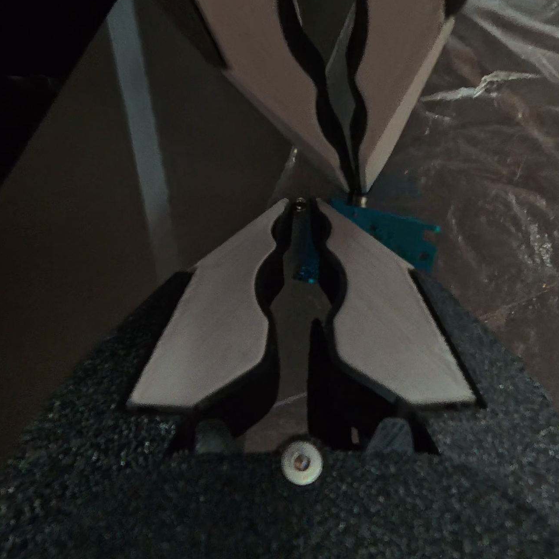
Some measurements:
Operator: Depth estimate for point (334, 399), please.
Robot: around 3.1 in
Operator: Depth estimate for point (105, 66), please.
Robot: around 5.8 in
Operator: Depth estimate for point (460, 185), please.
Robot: around 5.5 in
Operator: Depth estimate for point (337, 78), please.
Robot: around 5.3 in
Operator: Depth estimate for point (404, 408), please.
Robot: around 2.5 in
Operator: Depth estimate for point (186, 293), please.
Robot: around 3.6 in
